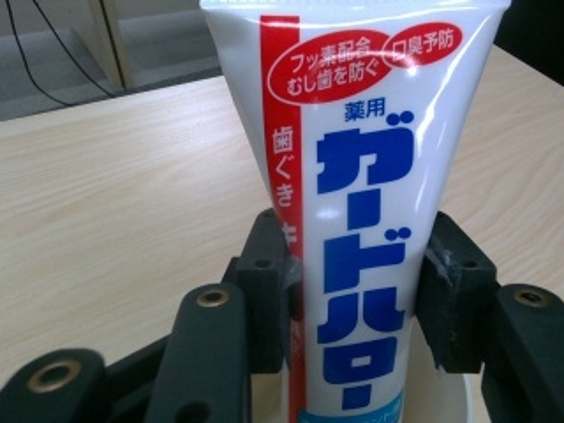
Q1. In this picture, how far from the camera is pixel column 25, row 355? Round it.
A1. It's roughly 20 cm from the lens.

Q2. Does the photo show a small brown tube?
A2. no

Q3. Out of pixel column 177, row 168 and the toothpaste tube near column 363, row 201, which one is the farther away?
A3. Pixel column 177, row 168 is further away.

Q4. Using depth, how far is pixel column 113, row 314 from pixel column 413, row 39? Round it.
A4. They're about 21 cm apart.

